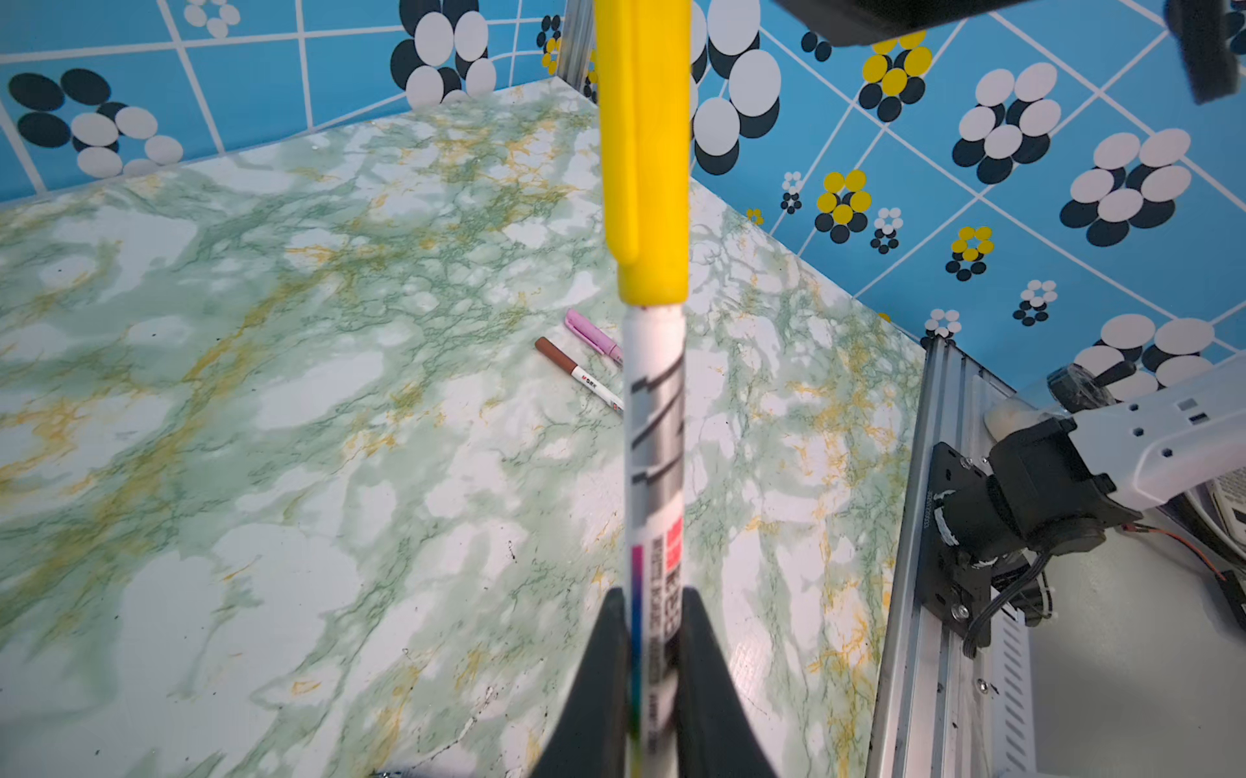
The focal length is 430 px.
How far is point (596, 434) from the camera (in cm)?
37.0
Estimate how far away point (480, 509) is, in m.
0.304
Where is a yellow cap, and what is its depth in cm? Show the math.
Pixel: (642, 28)
Edges: (601, 153), (688, 153)
Apparent size = 688 - 601 = 87 px
True size: about 1.1 cm
Distance from the camera = focal length * true size / apparent size = 430 * 1.1 / 87 = 5.4 cm
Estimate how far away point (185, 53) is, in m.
0.365
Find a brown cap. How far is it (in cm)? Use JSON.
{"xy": [547, 347], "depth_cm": 39.1}
